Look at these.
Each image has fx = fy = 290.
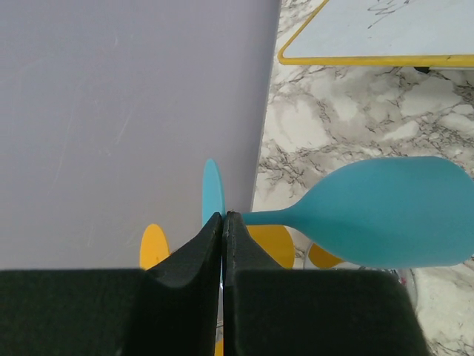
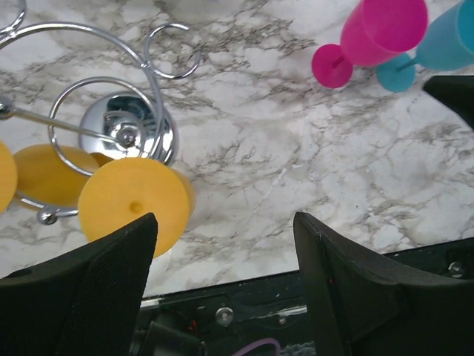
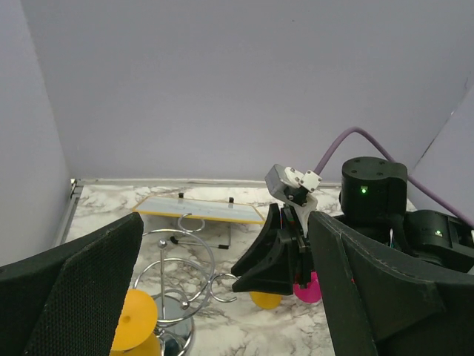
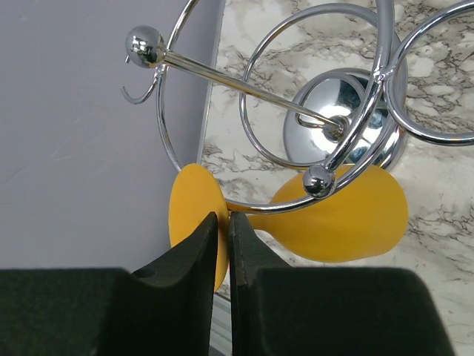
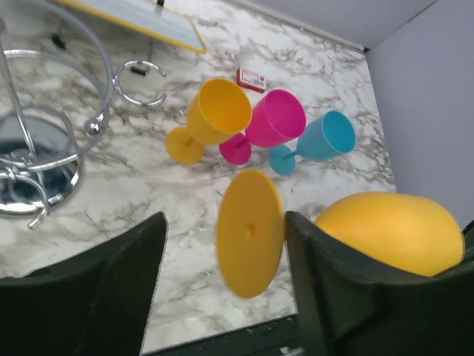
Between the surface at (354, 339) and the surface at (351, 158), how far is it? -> I'd say 29.9 in.
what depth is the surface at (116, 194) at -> Looks like 18.1 in.
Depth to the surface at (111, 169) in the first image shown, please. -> Around 16.9 in.
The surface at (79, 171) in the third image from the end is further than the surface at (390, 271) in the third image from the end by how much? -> Roughly 30.7 in farther from the camera.
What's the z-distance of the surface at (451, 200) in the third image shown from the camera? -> Estimated at 37.6 in.
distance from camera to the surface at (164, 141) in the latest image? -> Close to 20.6 in.
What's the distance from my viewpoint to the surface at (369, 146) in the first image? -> That's 14.5 in.
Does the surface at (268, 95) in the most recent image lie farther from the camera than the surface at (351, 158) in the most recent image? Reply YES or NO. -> NO
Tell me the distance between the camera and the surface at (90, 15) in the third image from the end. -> About 23.9 in from the camera.
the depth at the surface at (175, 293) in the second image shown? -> 18.6 in from the camera.
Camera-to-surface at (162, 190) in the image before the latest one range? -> The surface at (162, 190) in the image before the latest one sits about 19.4 in away.
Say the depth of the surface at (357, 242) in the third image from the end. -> Depth: 3.9 in.
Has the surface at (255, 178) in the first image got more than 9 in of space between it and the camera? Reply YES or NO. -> YES
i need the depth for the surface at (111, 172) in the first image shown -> The depth is 16.9 in.
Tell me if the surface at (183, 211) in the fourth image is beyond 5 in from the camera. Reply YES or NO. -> YES
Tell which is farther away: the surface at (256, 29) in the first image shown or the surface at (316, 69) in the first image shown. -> The surface at (256, 29) in the first image shown, it's more distant.
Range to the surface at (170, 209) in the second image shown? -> It's about 8.2 in away.
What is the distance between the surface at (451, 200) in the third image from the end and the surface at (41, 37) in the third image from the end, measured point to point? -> Just about 48.6 in.
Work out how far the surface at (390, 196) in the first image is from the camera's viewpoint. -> Roughly 6.8 in from the viewpoint.
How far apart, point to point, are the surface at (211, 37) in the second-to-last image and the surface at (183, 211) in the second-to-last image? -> Around 15.9 in.
